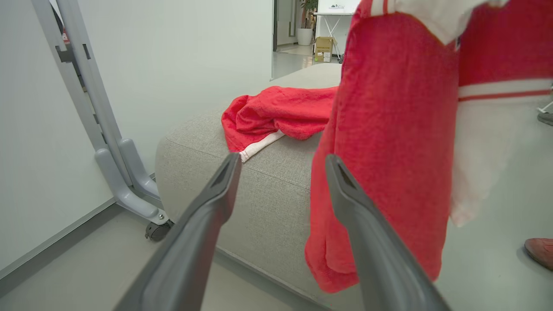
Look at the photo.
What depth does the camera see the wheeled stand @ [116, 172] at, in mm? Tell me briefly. The wheeled stand @ [116, 172] lies at roughly 630mm from the camera.
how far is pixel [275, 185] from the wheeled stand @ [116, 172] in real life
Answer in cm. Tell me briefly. The Euclidean distance from the wheeled stand @ [116, 172] to pixel [275, 185] measures 57.2cm.
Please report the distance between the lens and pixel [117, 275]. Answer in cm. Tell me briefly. The z-distance from the camera to pixel [117, 275] is 52.8cm.
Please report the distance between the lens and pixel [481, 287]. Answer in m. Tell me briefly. The distance between the lens and pixel [481, 287] is 0.523m.
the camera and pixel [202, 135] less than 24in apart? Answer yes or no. Yes.
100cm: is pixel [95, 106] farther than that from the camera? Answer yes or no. No.
